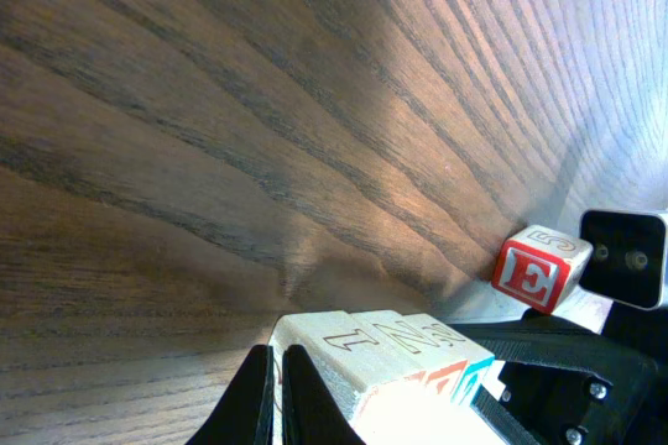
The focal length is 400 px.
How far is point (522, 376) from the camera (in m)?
0.18
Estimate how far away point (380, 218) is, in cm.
12.4
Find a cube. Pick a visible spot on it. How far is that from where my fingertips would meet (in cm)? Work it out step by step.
Where the fingertips would meet: at (271, 365), depth ≈ 9.5 cm
Cube: at (542, 260), depth ≈ 19.3 cm
Ahead = object depth - fingertip depth = 19.3 - 9.5 = 9.8 cm
Right of the fingertips ≈ 13.0 cm
Down from the fingertips ≈ -1.6 cm
Straight-line distance = √(ahead² + right² + down²) = √(9.8² + 13.0² + (-1.6)²) = 16.4 cm
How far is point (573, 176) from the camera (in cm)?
24.3
